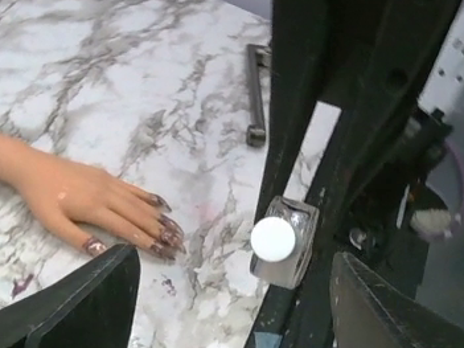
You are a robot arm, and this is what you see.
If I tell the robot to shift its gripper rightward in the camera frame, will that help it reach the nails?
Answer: No
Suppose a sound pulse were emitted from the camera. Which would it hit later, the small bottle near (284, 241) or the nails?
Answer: The nails
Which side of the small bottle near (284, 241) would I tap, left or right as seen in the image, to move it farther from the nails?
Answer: Left
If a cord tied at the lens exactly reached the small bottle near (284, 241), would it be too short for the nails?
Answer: Yes
